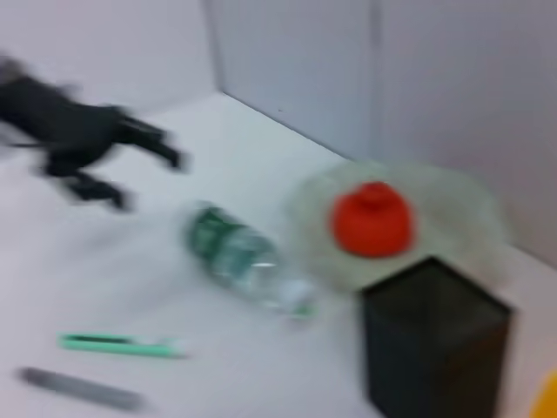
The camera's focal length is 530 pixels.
Find the depth of the spot at <366, 153>. A rough figure will do. Use a full sentence. -> The spot at <366, 153> has a depth from the camera of 70 centimetres.
Find the depth of the spot at <104, 232>. A rough figure will do. Use a full sentence. -> The spot at <104, 232> has a depth from the camera of 63 centimetres.
Find the depth of the spot at <16, 78>. A rough figure will do. Use a full sentence. -> The spot at <16, 78> has a depth from the camera of 44 centimetres.
Find the depth of the spot at <470, 160>. A rough figure will do. Use a full sentence. -> The spot at <470, 160> has a depth from the camera of 56 centimetres.
